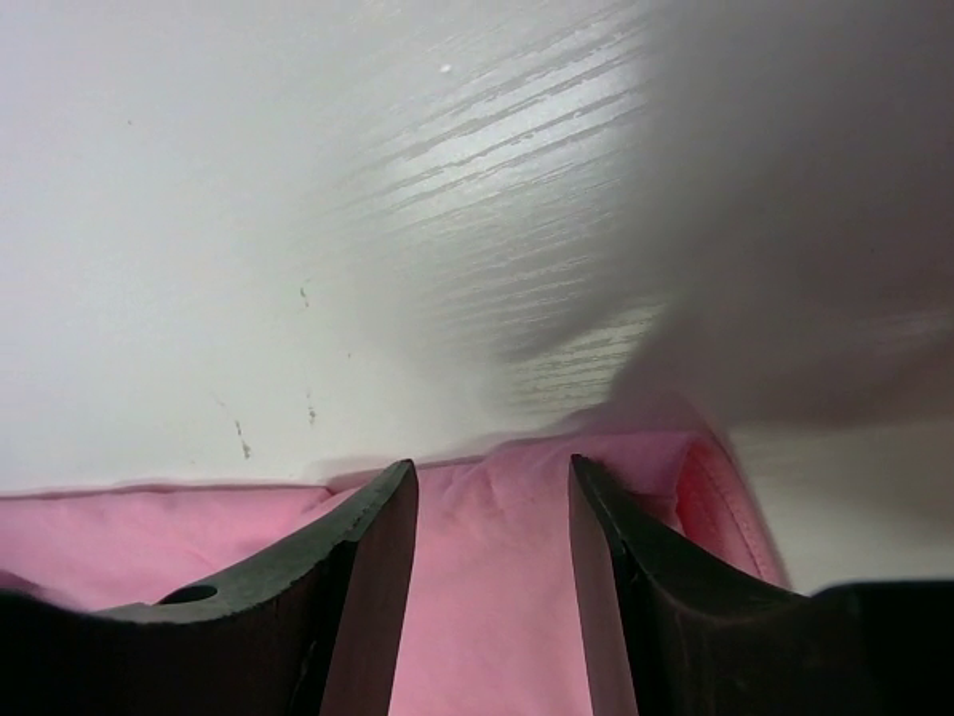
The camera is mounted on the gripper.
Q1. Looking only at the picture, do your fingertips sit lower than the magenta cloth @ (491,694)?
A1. no

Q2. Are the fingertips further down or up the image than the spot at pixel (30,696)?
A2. up

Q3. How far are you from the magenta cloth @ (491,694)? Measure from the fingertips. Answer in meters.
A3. roughly 0.120 meters

